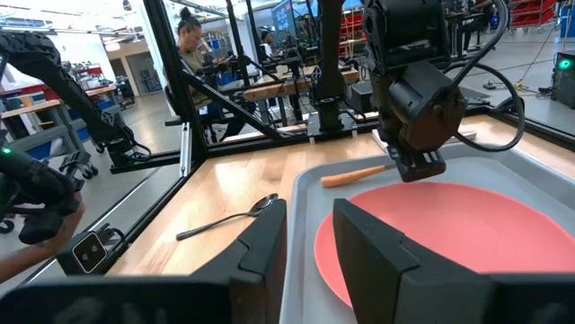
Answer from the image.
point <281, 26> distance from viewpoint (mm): 2895
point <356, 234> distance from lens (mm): 81
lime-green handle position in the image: Not in the image.
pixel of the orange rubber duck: Not in the image.
